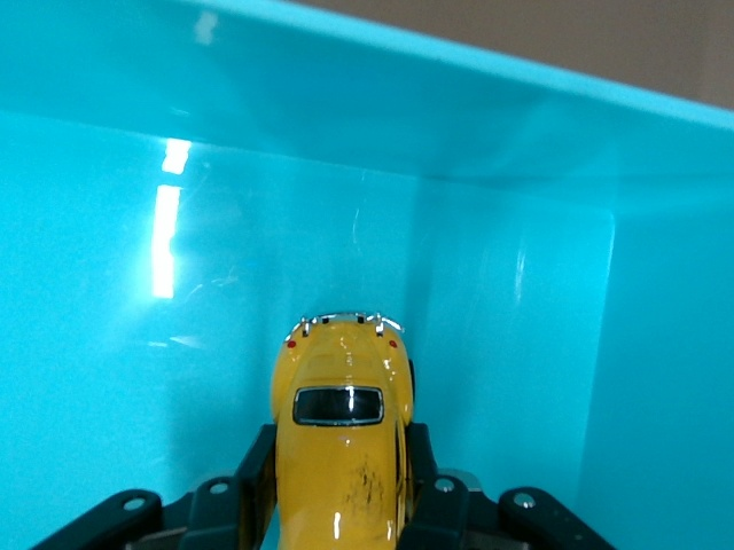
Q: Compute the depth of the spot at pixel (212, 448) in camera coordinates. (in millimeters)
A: 186 millimetres
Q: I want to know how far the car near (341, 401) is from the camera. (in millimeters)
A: 126 millimetres
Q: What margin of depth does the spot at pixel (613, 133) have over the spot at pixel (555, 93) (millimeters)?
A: 21 millimetres
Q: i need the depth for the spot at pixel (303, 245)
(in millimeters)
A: 182 millimetres
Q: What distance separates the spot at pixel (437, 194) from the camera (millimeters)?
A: 192 millimetres
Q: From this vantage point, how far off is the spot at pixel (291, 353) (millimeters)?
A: 145 millimetres
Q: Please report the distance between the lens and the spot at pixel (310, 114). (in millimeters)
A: 133 millimetres
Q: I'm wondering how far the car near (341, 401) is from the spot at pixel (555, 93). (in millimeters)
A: 97 millimetres
